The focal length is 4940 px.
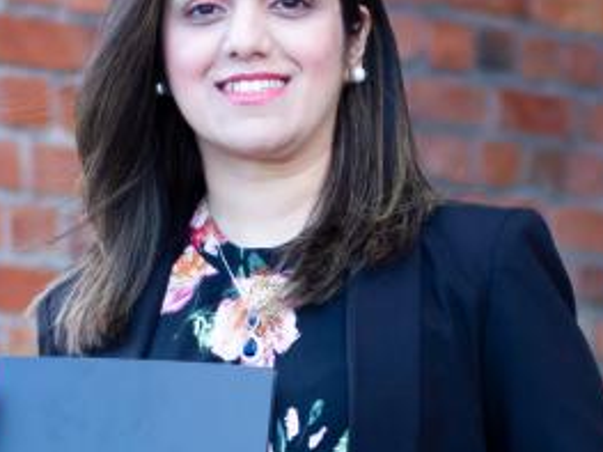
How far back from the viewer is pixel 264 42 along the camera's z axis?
5.56 meters

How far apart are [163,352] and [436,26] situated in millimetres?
4153

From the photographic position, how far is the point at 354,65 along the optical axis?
5.86 meters

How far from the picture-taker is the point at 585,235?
10178 millimetres

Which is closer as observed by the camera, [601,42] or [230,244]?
[230,244]

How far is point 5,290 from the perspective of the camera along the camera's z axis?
8.76 metres

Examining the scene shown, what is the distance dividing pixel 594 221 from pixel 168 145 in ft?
13.7

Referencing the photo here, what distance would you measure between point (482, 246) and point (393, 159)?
21cm

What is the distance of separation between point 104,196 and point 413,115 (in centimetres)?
363

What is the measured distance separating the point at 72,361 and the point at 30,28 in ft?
11.4

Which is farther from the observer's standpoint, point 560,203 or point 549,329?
point 560,203

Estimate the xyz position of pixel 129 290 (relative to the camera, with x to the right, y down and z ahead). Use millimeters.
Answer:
(-203, 76, 5836)

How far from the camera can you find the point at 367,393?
17.6 feet

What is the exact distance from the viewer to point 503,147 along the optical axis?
32.8 ft

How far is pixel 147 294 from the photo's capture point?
5.85 metres

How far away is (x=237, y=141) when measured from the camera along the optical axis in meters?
5.63

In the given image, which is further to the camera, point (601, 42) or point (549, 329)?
point (601, 42)

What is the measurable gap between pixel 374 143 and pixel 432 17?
4.07 m

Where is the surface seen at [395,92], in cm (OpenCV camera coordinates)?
(11, -16, 589)

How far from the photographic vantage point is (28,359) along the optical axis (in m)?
5.48

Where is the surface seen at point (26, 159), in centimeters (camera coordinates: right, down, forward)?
(-49, -12, 882)
